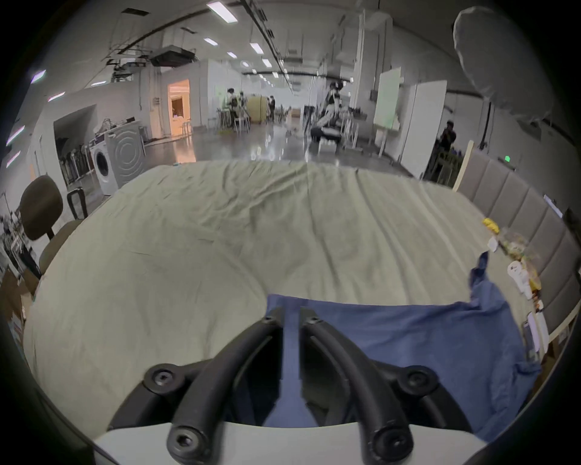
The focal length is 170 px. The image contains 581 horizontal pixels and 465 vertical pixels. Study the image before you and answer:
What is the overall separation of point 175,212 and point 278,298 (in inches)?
14.41

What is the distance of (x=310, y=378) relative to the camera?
7.1 centimetres

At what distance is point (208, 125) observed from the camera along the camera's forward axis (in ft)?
16.312

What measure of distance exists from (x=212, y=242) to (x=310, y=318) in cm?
29.7

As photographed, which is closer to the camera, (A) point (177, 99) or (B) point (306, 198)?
(B) point (306, 198)

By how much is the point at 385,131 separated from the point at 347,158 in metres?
1.922

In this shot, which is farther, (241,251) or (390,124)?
(390,124)

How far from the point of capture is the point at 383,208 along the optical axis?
47.9 cm

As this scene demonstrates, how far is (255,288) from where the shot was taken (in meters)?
0.264

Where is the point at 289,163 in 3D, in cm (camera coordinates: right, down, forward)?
(-0.4, -28.9, 68.1)

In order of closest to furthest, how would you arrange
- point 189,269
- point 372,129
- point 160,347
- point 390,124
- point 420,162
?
point 160,347 < point 189,269 < point 420,162 < point 390,124 < point 372,129

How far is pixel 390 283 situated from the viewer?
0.920ft

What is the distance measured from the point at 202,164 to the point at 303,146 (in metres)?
2.634

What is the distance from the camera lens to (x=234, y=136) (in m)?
3.493

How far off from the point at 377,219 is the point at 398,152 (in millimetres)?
3471

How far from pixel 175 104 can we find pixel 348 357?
320.89 inches

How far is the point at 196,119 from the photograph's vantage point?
4949mm

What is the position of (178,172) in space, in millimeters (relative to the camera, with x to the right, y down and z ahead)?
(-486, -266, 618)

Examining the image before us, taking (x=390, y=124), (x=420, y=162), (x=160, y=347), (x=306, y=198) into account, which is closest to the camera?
(x=160, y=347)

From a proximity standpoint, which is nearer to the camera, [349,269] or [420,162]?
[349,269]

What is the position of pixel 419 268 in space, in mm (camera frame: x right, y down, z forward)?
(286, 78, 309)

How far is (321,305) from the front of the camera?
0.245 m

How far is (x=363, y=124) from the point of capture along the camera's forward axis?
4.177 m
